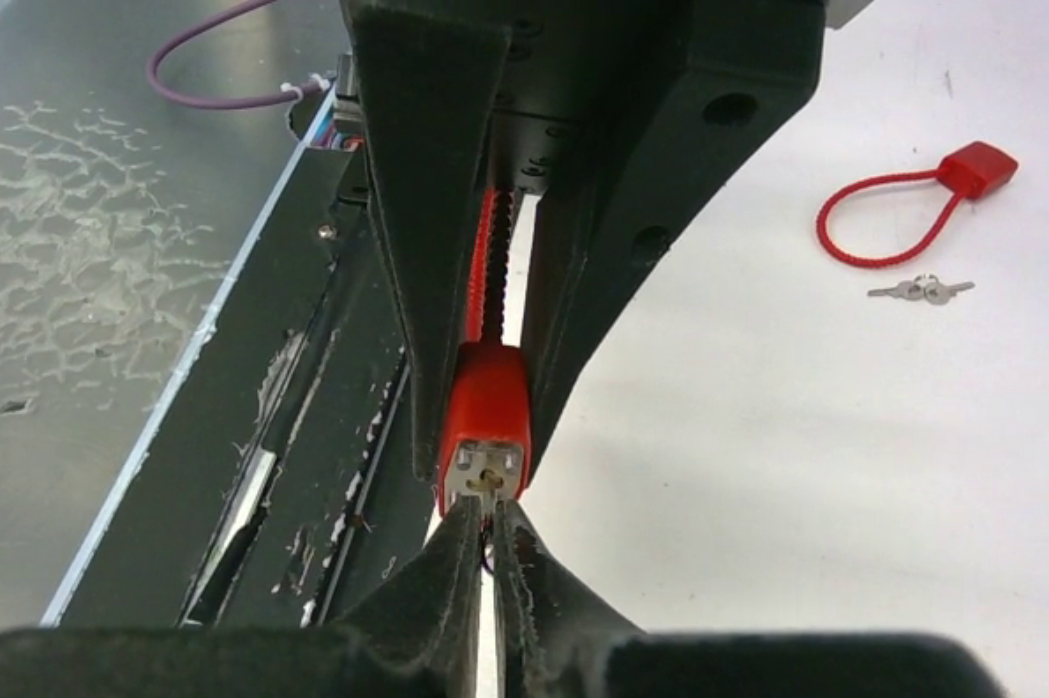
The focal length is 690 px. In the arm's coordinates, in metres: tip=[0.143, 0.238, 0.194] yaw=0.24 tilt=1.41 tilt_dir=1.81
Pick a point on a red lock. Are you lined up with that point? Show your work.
Red lock: at (489, 415)
Spot straight below the gripper: (509, 687)
Offset right in the picture ≈ 0.001 m
Offset up in the picture ≈ 0.019 m
Picture right, in the arm's axes = (cos(yaw), sin(yaw)) = (cos(0.24), sin(0.24)) = (0.971, 0.238)
Picture up, in the arm's axes = (-sin(yaw), cos(yaw)) = (-0.238, 0.971)
Move = offset right * picture right + offset up * picture up = 0.001 * (0.971, 0.238) + 0.019 * (-0.238, 0.971) = (-0.004, 0.019) m
Goal = tip + move = (0.143, 0.238) + (-0.004, 0.019) = (0.139, 0.257) m
Length of the move = sqrt((-0.004)^2 + 0.019^2) = 0.019 m
Lined up (within 0.02 m)? 0.019 < 0.02, so yes
